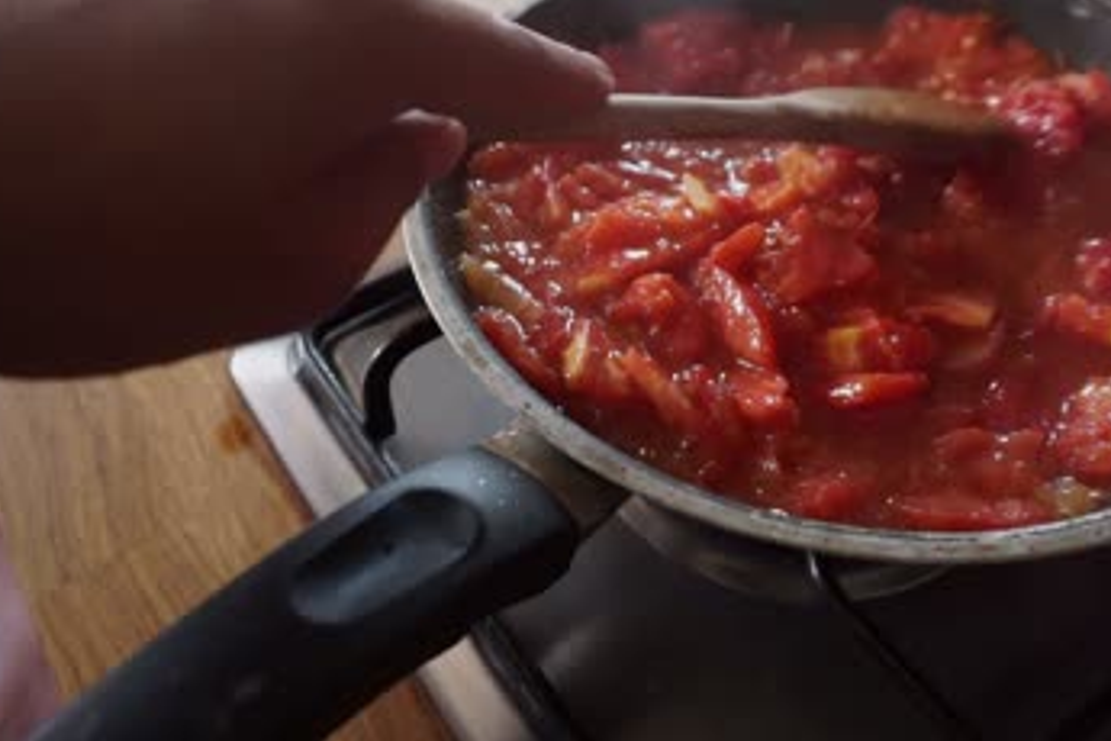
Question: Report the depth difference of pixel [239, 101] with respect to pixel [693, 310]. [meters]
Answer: -0.152 m

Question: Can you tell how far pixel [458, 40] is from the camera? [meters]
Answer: 0.333 m

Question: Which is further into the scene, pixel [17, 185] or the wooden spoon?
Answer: the wooden spoon

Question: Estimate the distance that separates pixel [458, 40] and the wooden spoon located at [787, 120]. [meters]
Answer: 0.163 m

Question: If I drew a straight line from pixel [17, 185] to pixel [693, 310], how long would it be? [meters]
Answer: 0.211 m

